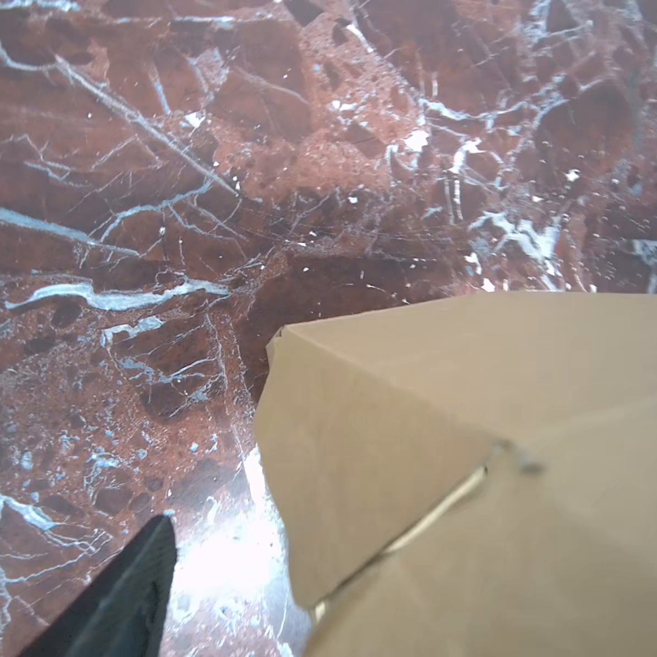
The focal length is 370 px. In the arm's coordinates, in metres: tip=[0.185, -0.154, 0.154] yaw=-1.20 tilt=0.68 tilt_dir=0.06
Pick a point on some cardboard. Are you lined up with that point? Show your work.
Cardboard: at (496, 589)
Where the gripper would land if lowered straight down: (245, 455)
Gap right in the image ~ 0.027 m
Gap up in the image ~ 0.000 m
Image right, in the arm's axes = (cos(yaw), sin(yaw)) = (cos(-1.20), sin(-1.20)) = (0.362, -0.932)
Image up, in the arm's axes = (-sin(yaw), cos(yaw)) = (0.932, 0.362)
Move = gap right * image right + gap up * image up = 0.027 * (0.362, -0.932) + 0.000 * (0.932, 0.362) = (0.010, -0.025) m
New position = tip + move = (0.185, -0.154) + (0.010, -0.025) = (0.195, -0.179) m
Distance to move = sqrt(0.010**2 + (-0.025)**2) = 0.027 m
Lined up (within 0.02 m)? 0.027 >= 0.02, so no
